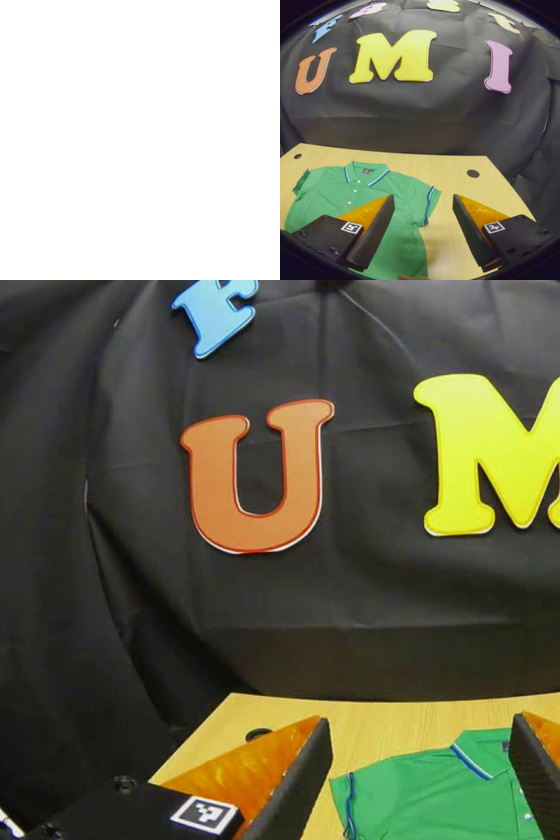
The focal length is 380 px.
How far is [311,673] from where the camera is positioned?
670 millimetres

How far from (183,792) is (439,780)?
0.45 m

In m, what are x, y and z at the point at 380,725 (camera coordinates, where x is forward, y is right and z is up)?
(0.554, 0.149, -0.317)

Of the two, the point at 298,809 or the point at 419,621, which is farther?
the point at 419,621

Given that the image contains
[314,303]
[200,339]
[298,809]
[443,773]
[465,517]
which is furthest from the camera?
[200,339]

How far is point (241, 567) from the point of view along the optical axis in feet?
2.20

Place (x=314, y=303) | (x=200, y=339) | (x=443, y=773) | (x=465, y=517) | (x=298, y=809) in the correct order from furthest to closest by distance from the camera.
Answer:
1. (x=200, y=339)
2. (x=314, y=303)
3. (x=465, y=517)
4. (x=443, y=773)
5. (x=298, y=809)

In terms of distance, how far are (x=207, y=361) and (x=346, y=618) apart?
0.65m

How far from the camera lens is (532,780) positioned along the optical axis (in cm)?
8.2

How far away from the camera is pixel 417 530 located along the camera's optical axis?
1.743 ft

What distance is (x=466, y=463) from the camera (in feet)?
1.58

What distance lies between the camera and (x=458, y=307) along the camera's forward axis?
17.81 inches

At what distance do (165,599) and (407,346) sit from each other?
683mm

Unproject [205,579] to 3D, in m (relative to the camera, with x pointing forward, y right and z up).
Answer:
(0.703, -0.146, -0.039)

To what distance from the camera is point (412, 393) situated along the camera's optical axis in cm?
51.0

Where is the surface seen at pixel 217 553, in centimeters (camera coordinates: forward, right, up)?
(68.6, -11.7, 1.4)

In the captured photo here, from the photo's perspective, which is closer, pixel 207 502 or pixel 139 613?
pixel 207 502

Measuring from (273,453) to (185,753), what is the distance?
60.1 centimetres

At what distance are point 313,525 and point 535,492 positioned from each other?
1.160ft

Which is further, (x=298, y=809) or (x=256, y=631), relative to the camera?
(x=256, y=631)

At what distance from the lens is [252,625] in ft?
2.23

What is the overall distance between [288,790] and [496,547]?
1.673 ft

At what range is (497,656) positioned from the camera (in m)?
0.51
